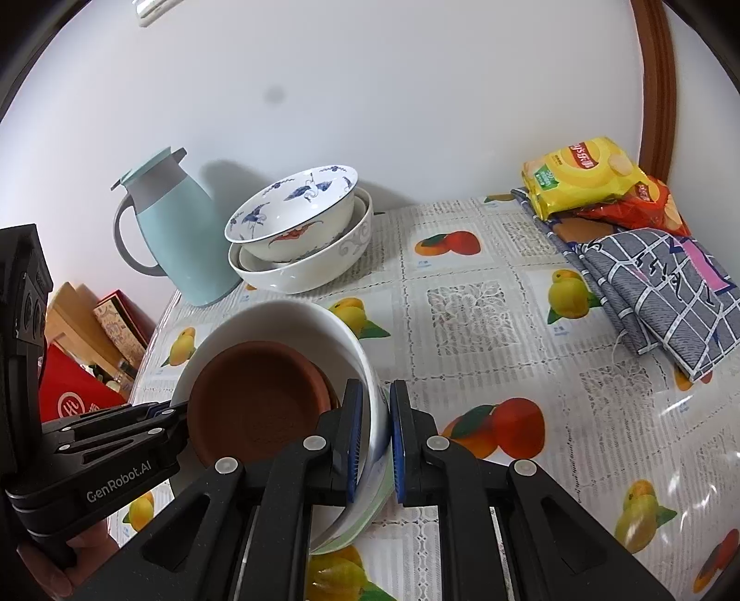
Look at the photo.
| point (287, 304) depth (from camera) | 5 inches |
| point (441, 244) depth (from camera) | 14 inches |
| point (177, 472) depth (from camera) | 4 inches |
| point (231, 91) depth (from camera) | 11 inches |
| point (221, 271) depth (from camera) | 15 inches |
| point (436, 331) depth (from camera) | 10 inches |
